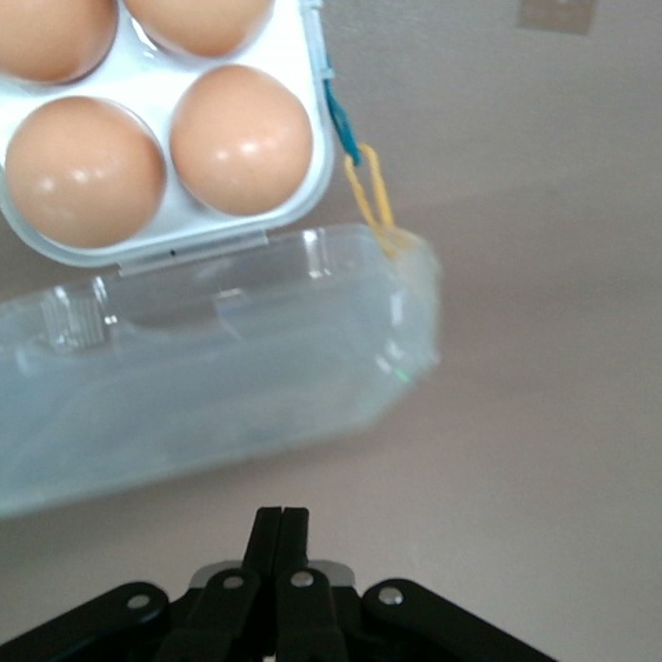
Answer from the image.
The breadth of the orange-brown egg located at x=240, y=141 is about 4.1 centimeters.
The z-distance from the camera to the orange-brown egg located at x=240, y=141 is 14.6 centimeters.
